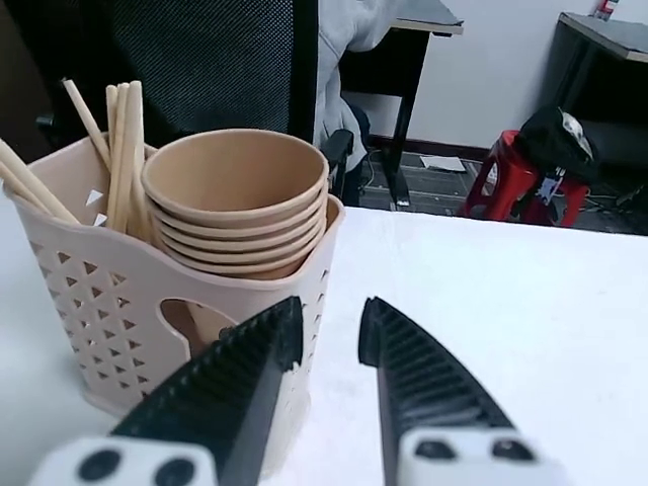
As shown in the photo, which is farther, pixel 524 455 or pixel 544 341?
pixel 544 341

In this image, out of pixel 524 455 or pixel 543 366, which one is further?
pixel 543 366

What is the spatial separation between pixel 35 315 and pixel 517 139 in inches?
57.72

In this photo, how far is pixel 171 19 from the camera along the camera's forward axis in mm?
622

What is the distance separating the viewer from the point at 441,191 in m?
2.12

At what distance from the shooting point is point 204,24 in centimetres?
61.7

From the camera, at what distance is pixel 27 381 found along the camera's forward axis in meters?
0.30

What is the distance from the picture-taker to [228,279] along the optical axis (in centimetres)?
18.3

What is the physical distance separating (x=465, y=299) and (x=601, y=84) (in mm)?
1961

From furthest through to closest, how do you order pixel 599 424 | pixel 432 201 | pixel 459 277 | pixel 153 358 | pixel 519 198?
pixel 432 201 → pixel 519 198 → pixel 459 277 → pixel 599 424 → pixel 153 358

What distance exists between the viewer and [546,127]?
139.6 centimetres

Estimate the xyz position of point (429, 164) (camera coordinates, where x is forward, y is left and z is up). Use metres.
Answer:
(2.333, -0.495, 0.404)

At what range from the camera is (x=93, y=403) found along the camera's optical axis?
293 mm

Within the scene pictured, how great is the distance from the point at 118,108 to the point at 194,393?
0.19 metres

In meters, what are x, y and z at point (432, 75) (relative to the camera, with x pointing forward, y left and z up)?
(2.139, -0.466, 0.785)

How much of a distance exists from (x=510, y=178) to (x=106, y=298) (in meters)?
1.45

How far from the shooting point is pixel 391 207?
76.09 inches

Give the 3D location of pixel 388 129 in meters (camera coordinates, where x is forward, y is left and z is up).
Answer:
(2.265, -0.274, 0.568)

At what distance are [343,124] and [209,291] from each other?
903 mm

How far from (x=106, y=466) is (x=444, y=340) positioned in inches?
13.50

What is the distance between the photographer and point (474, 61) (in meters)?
2.09

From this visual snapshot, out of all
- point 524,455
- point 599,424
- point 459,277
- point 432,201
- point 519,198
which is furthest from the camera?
point 432,201

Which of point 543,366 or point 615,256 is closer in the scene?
point 543,366
